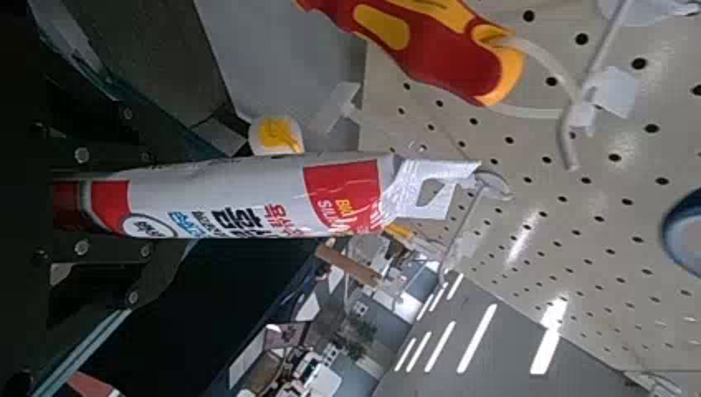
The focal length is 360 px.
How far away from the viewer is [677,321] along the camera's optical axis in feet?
0.999

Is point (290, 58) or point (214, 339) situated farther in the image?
point (214, 339)

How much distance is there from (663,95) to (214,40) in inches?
18.30

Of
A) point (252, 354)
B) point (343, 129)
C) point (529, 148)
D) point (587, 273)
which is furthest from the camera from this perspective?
point (252, 354)

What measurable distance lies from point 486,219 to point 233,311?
1333mm

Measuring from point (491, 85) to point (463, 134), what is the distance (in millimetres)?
164

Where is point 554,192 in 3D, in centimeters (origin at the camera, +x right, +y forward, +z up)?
(15.4, 27.2, 0.8)

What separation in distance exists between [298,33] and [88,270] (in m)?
0.312

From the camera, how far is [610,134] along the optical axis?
0.211 meters

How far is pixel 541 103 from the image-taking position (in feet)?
0.726

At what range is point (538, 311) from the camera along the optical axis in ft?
1.459

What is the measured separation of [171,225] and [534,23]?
0.655 ft

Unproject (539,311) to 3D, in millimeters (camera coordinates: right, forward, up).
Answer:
(234, 446, -137)

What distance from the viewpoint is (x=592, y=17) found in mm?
171

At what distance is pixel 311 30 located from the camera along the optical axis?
0.336 metres

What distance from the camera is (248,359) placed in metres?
1.582

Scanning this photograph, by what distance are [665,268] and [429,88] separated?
0.222 meters

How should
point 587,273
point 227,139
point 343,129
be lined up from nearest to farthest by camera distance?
point 587,273 → point 343,129 → point 227,139

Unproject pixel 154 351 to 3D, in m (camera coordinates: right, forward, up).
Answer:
(-0.767, 1.379, -0.577)

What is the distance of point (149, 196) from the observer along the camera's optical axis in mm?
86

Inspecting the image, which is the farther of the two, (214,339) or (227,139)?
(214,339)

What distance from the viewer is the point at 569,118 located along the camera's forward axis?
0.122 meters
